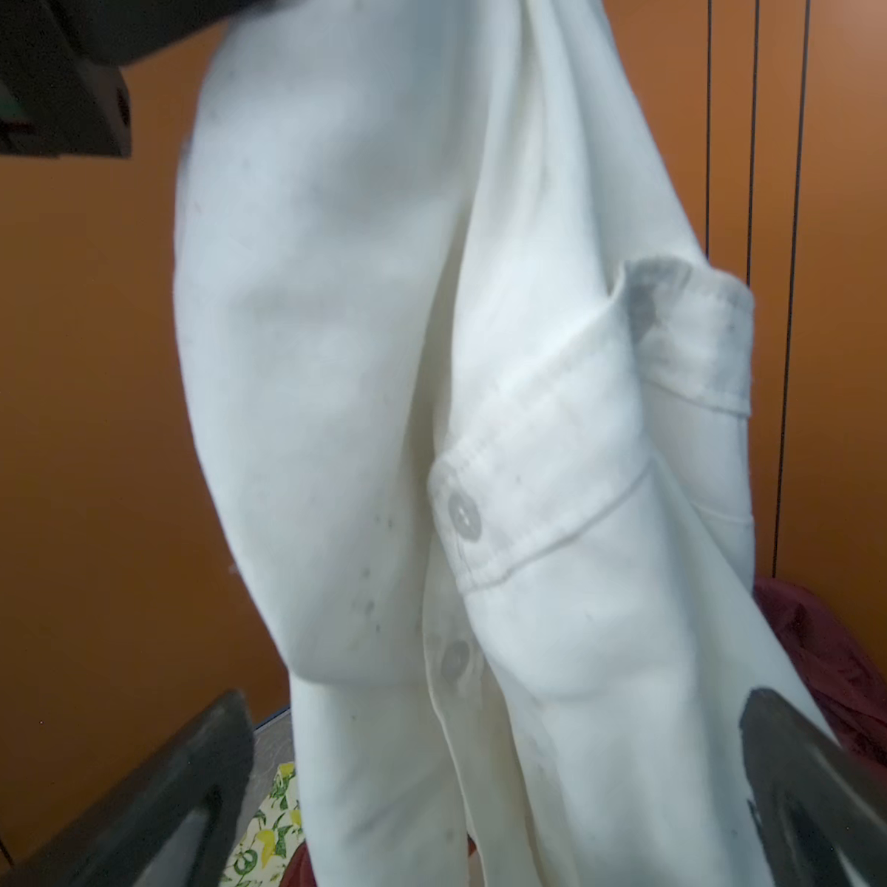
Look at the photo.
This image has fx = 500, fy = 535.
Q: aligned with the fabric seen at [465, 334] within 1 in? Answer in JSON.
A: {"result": false}
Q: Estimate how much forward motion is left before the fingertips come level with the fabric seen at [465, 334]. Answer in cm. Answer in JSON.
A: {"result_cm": 4.5}
